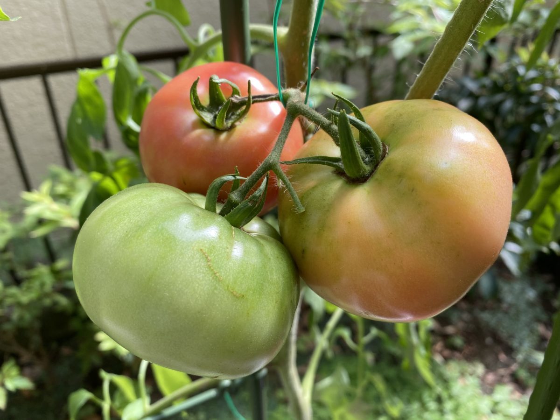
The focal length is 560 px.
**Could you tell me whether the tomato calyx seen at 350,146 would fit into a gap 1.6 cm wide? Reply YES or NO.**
NO.

